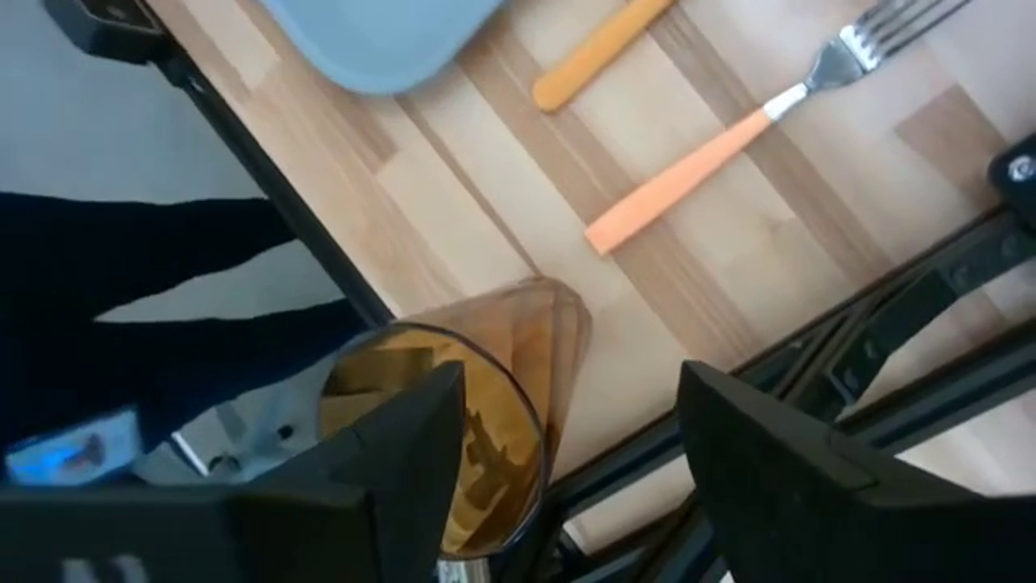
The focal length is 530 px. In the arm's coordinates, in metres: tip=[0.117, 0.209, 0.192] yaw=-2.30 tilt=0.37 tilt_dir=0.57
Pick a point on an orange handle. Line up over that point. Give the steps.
Orange handle: at (649, 201)
Going straight down, the gripper lands at: (668, 239)
Offset right in the picture ≈ -0.012 m
Offset up in the picture ≈ 0.020 m
Picture right, in the arm's axes = (cos(yaw), sin(yaw)) = (cos(-2.30), sin(-2.30)) = (-0.666, -0.746)
Picture up, in the arm's axes = (-sin(yaw), cos(yaw)) = (0.746, -0.666)
Move = offset right · picture right + offset up · picture up = -0.012 · (-0.666, -0.746) + 0.020 · (0.746, -0.666) = (0.023, -0.004) m
New position = tip + move = (0.117, 0.209) + (0.023, -0.004) = (0.140, 0.205) m
Distance to move = √(0.023² + (-0.004)²) = 0.023 m
Lined up already (within 0.02 m)? 0.023 ≥ 0.02, so no
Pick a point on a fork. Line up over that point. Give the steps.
Fork: at (868, 41)
Going straight down, the gripper lands at: (668, 239)
Offset right in the picture ≈ 0.084 m
Offset up in the picture ≈ 0.098 m
Picture right, in the arm's axes = (cos(yaw), sin(yaw)) = (cos(-2.30), sin(-2.30)) = (-0.666, -0.746)
Picture up, in the arm's axes = (-sin(yaw), cos(yaw)) = (0.746, -0.666)
Move = offset right · picture right + offset up · picture up = 0.084 · (-0.666, -0.746) + 0.098 · (0.746, -0.666) = (0.017, -0.128) m
New position = tip + move = (0.117, 0.209) + (0.017, -0.128) = (0.134, 0.081) m
Distance to move = √(0.017² + (-0.128)²) = 0.129 m
Lined up already (within 0.02 m)? 0.129 ≥ 0.02, so no
